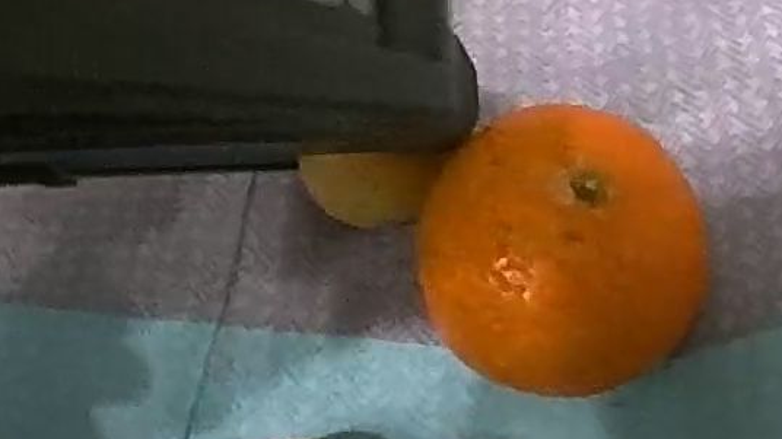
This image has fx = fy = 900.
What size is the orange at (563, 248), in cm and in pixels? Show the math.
Real span ≈ 4.0 cm
Edges: (563, 104), (563, 395)
Apparent span = 395 − 104 = 291 px
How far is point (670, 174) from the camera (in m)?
0.12
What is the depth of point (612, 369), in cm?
11.3
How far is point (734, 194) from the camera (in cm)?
13.0
